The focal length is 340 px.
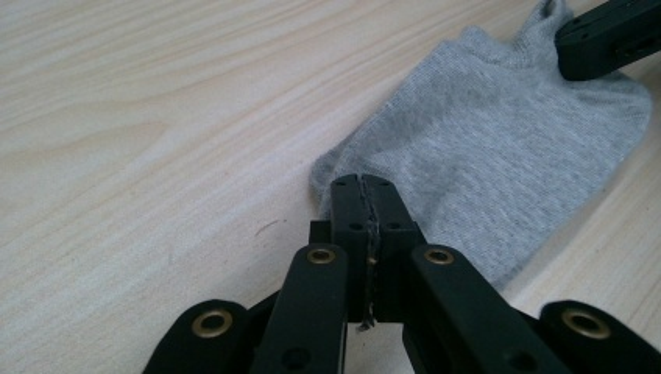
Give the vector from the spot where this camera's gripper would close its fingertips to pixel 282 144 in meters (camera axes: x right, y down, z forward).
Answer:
(-0.029, -0.025, 0.022)

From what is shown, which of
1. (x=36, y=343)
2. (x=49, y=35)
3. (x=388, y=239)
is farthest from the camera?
(x=49, y=35)

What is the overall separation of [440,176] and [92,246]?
0.385ft

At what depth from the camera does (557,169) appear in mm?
124

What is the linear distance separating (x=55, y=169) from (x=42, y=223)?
0.021m

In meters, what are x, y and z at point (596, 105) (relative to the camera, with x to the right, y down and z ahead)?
(0.123, -0.038, 0.155)

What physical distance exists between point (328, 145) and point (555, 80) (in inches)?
4.63

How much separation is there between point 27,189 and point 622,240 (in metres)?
0.220

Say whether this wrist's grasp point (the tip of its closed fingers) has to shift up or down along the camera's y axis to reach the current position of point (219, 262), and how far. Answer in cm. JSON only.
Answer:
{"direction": "down", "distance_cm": 1.7}

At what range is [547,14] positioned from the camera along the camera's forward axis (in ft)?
0.563

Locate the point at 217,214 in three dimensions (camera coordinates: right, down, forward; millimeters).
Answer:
(-40, 9, 119)

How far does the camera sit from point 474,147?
126mm

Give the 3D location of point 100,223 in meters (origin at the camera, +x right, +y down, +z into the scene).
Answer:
(-0.078, 0.012, 0.113)

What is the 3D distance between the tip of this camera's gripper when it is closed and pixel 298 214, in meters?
0.023

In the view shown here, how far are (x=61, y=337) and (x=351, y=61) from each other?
15.0cm

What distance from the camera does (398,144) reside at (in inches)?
4.71

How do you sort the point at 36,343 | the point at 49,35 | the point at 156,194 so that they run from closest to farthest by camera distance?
the point at 36,343, the point at 156,194, the point at 49,35

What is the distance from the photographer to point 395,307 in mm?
78

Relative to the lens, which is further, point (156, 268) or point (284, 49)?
point (284, 49)

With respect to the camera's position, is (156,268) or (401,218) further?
(156,268)

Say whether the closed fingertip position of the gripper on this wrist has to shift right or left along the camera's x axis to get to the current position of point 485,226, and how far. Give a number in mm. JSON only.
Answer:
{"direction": "right", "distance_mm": 38}

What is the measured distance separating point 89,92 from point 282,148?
83 millimetres

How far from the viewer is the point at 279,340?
0.050 meters

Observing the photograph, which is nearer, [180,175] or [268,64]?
[180,175]

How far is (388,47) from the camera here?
168 mm

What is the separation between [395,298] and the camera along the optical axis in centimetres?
7.8

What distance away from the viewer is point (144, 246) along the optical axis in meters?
0.111
